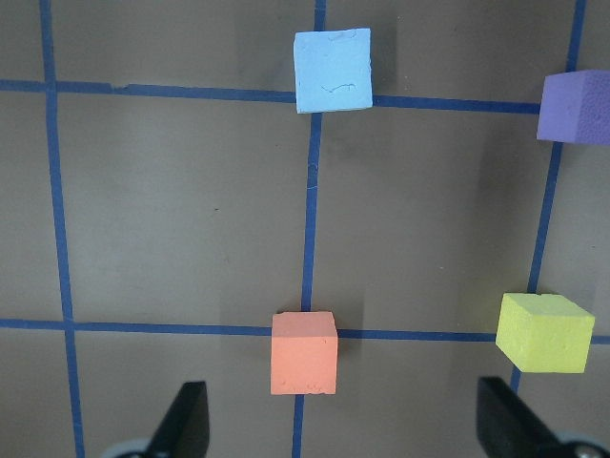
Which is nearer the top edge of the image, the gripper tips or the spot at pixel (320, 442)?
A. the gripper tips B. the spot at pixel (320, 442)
A
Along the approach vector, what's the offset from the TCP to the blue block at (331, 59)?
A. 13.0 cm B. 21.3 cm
B
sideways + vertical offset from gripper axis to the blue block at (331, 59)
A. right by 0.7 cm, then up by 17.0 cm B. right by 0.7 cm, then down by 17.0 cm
A
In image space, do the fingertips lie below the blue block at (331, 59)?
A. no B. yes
B
